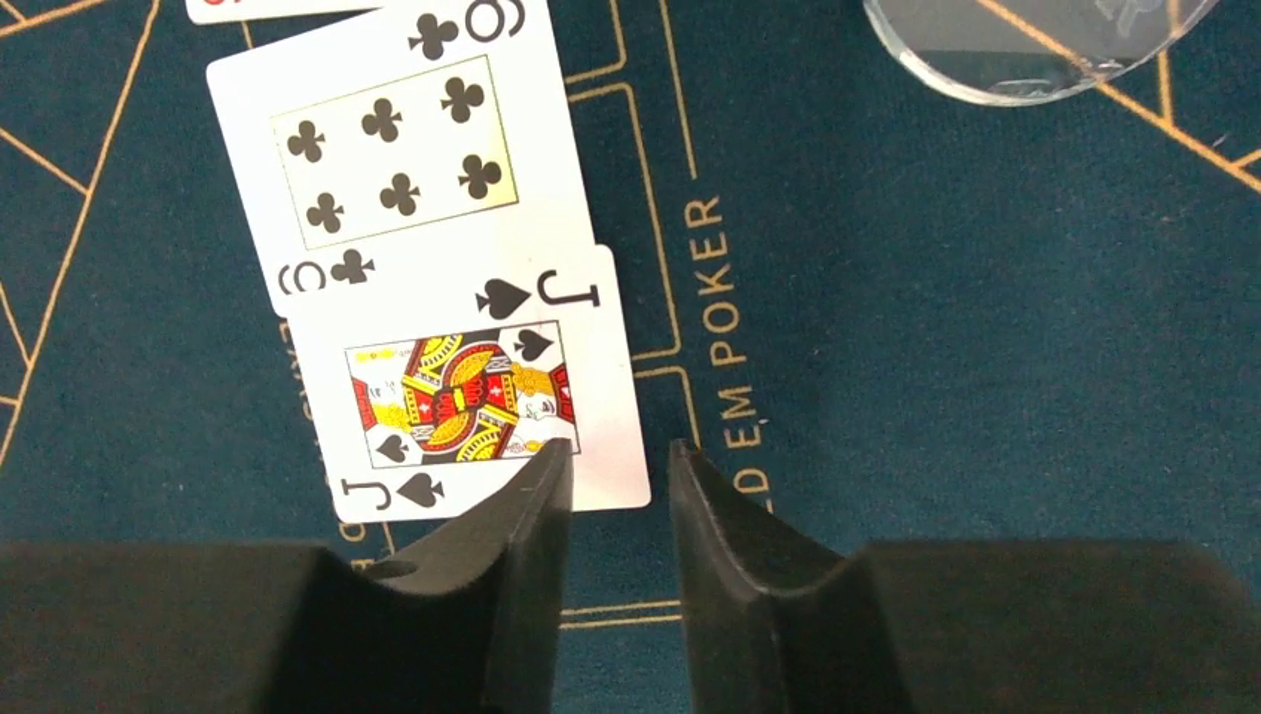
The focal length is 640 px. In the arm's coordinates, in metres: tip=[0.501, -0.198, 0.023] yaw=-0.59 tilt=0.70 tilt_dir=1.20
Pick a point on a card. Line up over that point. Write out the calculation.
Card: pixel (466, 365)
Going straight down, the gripper lands at: (627, 439)
Gap right in the image ≈ -0.041 m
Gap up in the image ≈ 0.017 m
Image right, in the arm's axes = (cos(yaw), sin(yaw)) = (cos(-0.59), sin(-0.59)) = (0.831, -0.556)
Image up, in the arm's axes = (-sin(yaw), cos(yaw)) = (0.556, 0.831)
Move = gap right · image right + gap up · image up = -0.041 · (0.831, -0.556) + 0.017 · (0.556, 0.831) = (-0.025, 0.037) m
Target = tip + move = (0.501, -0.198) + (-0.025, 0.037) = (0.476, -0.161) m
Length of the move = √((-0.025)² + 0.037²) = 0.045 m
Already lined up (within 0.02 m)? 0.045 ≥ 0.02, so no
